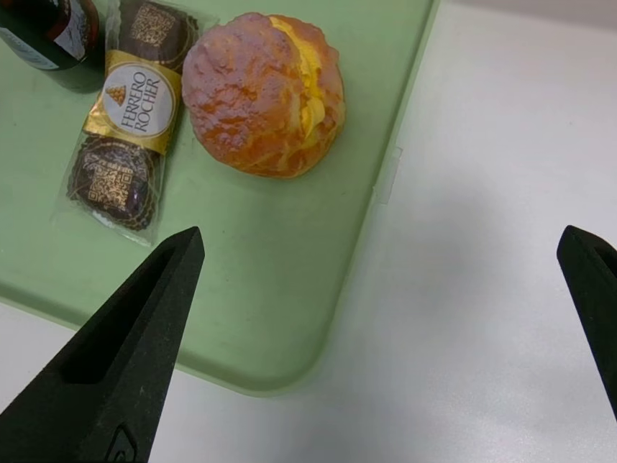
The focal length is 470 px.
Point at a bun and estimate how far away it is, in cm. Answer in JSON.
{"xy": [263, 93], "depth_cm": 19.4}
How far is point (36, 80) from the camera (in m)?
0.277
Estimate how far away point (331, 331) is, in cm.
23.3
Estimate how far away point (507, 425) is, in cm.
21.6
